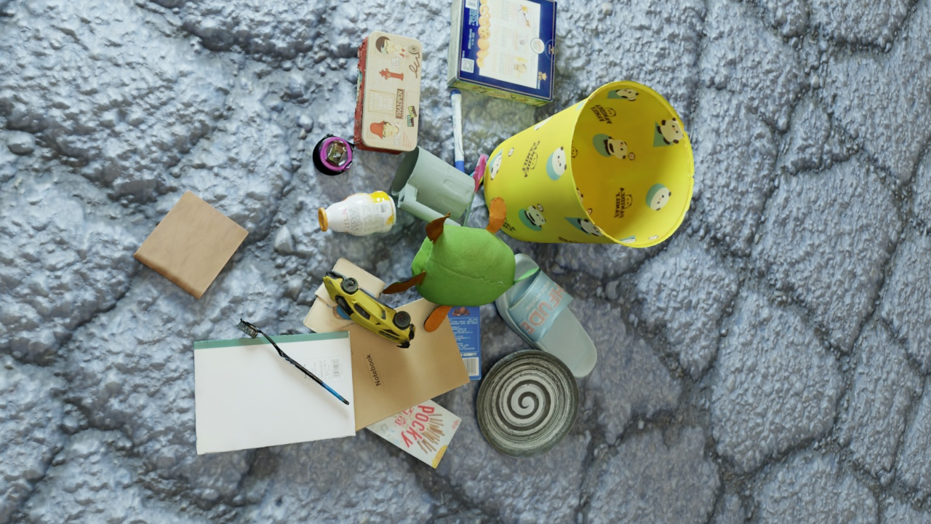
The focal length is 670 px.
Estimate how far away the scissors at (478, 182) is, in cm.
106.5
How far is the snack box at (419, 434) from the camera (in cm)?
100.5
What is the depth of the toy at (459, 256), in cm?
96.7
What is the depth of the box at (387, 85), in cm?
100.6
